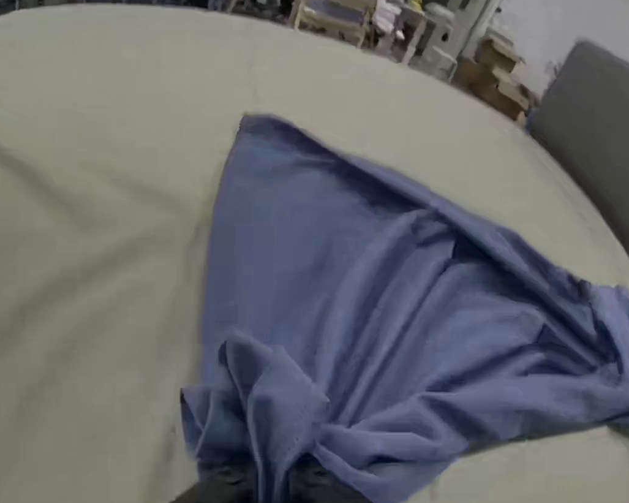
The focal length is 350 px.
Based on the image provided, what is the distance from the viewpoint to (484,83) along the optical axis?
4711mm

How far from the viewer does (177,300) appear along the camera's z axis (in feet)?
0.673

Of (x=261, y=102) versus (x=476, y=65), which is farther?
(x=476, y=65)

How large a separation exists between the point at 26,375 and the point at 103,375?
46 millimetres

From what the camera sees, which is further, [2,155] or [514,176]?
[514,176]

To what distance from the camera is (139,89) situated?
394 millimetres

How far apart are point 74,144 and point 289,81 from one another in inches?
15.08

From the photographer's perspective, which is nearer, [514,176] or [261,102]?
[261,102]

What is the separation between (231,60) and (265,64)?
67mm

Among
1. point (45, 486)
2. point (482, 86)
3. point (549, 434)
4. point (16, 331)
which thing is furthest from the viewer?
point (482, 86)

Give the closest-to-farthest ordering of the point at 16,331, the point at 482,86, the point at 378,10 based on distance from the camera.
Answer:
the point at 16,331 < the point at 378,10 < the point at 482,86

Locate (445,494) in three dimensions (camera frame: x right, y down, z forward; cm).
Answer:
(8.9, 14.8, 17.5)

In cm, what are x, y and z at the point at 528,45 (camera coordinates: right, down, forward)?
(403.6, -396.8, 512.1)

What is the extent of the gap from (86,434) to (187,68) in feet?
1.735

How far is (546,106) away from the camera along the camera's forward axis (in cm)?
112.9

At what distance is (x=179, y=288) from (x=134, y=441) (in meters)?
0.102

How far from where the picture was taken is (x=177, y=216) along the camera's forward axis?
0.835ft

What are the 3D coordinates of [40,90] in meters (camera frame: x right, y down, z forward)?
(-0.349, -0.233, 0.339)

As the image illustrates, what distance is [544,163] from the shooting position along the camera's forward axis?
0.942m

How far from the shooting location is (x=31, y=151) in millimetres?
255

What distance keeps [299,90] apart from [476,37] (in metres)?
6.471

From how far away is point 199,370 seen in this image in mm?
179

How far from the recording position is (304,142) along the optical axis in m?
0.344
